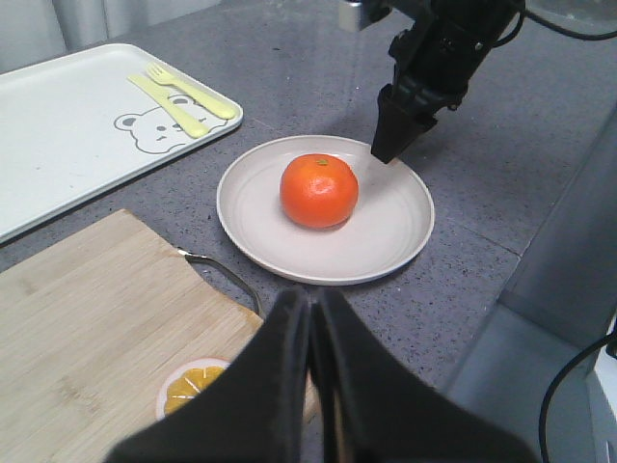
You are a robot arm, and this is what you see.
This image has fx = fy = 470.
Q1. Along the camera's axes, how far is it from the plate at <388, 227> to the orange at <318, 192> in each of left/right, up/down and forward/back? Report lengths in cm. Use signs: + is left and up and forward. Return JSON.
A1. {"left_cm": 6.7, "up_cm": 3.1, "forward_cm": -4.2}

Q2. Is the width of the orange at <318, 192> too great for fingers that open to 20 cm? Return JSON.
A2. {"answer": false}

